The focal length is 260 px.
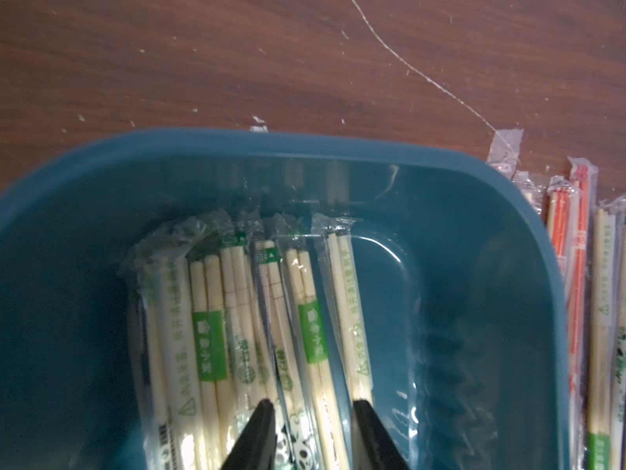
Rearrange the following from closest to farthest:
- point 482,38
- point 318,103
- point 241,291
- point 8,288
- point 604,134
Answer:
point 8,288 → point 241,291 → point 318,103 → point 482,38 → point 604,134

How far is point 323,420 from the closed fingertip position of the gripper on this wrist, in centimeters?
3.7

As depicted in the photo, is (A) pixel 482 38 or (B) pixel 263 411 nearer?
(B) pixel 263 411

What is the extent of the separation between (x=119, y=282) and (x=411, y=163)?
0.110m

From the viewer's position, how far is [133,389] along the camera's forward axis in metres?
0.101

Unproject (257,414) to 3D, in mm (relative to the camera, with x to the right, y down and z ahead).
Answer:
(-18, 54, 81)

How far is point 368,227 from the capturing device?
13.2 centimetres

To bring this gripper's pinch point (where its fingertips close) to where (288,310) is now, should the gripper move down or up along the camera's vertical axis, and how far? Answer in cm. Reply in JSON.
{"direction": "up", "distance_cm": 2.5}

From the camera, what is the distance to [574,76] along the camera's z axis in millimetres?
191

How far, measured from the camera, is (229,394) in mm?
104

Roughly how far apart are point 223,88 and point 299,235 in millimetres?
72

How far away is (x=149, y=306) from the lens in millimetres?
98

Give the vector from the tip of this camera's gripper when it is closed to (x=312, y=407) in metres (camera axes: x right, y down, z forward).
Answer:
(0.000, 0.017, 0.025)

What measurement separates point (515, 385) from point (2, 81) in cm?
22.4

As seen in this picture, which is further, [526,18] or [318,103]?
[526,18]

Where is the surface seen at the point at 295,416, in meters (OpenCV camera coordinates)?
(-0.008, 0.076, 0.113)

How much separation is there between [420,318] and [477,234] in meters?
0.054

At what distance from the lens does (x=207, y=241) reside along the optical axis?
107 millimetres

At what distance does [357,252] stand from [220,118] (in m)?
0.088

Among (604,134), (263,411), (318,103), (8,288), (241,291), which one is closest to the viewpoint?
(8,288)

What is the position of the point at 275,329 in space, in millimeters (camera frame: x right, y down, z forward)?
(-17, 39, 113)

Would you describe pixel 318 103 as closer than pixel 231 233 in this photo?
No

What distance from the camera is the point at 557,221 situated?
6.86 inches

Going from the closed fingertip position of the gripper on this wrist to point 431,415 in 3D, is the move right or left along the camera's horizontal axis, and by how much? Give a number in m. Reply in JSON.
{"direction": "right", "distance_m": 0.064}

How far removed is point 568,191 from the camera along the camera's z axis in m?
0.179

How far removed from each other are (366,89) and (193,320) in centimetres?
13.6

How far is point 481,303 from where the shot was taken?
112mm
